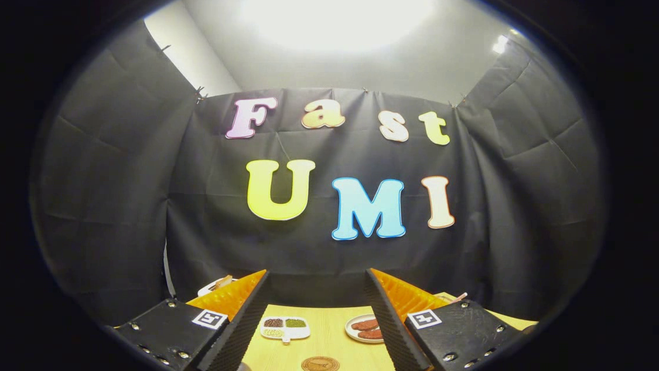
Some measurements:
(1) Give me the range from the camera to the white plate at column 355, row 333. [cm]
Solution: roughly 40.5 centimeters
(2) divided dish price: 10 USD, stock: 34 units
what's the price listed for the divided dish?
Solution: 10 USD
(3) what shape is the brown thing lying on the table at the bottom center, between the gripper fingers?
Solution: Flat and round/oval
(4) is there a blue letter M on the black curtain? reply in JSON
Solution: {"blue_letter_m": true}
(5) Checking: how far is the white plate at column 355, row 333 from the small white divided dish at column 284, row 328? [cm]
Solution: roughly 22.1 centimeters
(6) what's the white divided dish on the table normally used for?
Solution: It's used to hold small portions of different foods separately.
